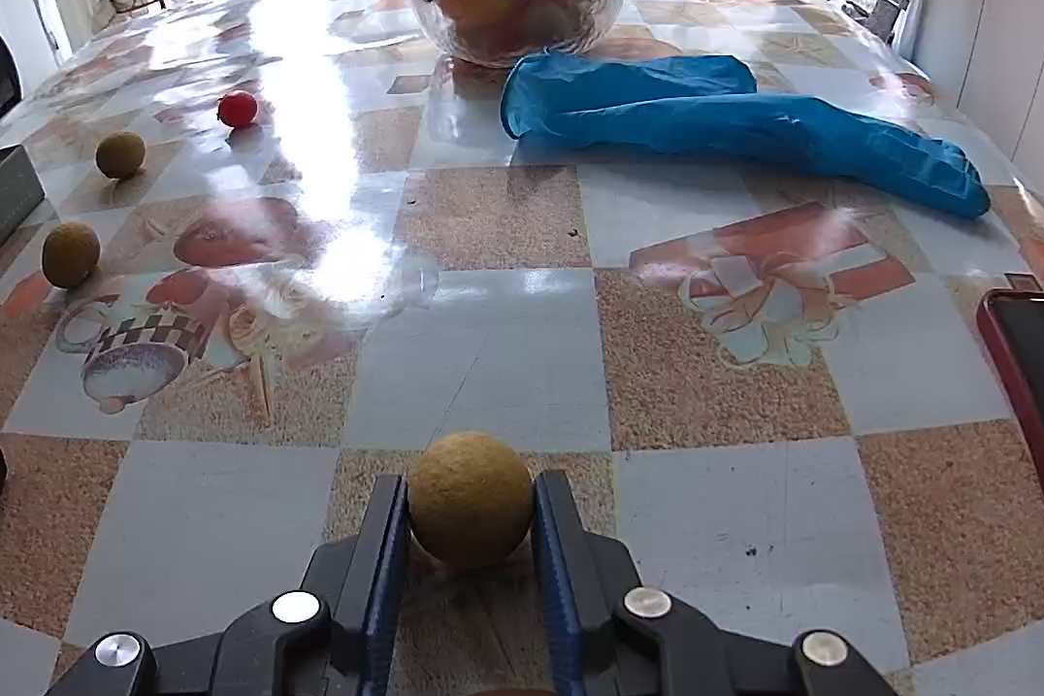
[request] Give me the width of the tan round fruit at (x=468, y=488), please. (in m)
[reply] 0.023 meters.
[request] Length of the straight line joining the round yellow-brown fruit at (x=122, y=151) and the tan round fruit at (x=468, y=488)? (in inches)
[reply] 10.4 inches.
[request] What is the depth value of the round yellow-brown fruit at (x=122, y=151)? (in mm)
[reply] 259 millimeters.
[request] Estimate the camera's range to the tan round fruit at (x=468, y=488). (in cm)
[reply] 10.8 centimeters.
